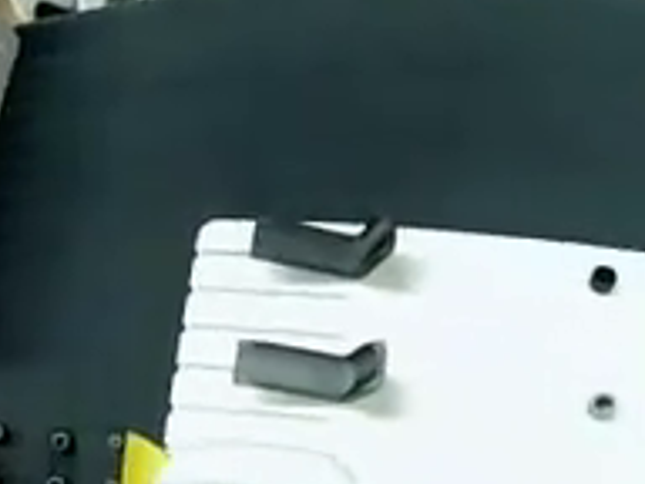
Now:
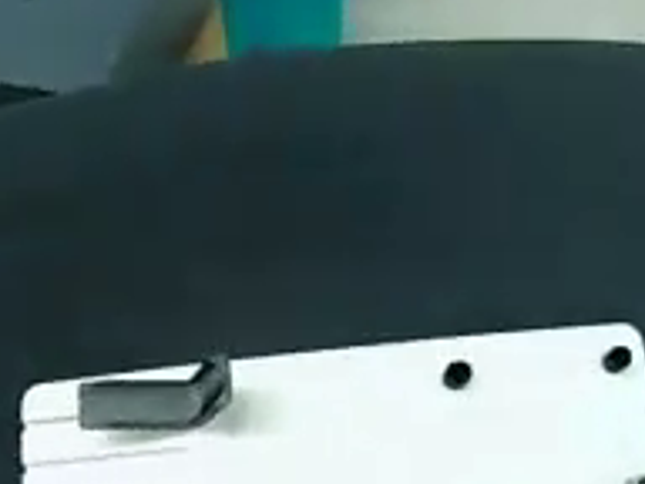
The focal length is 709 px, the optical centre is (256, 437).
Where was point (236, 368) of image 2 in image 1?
[401, 233]
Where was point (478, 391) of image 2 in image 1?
[620, 298]
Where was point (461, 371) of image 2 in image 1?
[607, 276]
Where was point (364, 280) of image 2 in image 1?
[530, 181]
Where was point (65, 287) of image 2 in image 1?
[254, 143]
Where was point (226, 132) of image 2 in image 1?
[422, 34]
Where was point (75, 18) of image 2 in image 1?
out of view
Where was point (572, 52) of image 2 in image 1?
out of view
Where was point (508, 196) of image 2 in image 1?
out of view
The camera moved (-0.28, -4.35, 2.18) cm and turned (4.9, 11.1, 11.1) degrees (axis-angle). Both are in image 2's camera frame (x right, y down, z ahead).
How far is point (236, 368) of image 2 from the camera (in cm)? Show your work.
Match in image 1: (401, 233)
Lens distortion: too large to triangulate
Depth by eye: about 31.7 cm
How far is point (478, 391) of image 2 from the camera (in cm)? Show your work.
Match in image 1: (620, 298)
Lens distortion: too large to triangulate
Depth by eye: about 30.6 cm
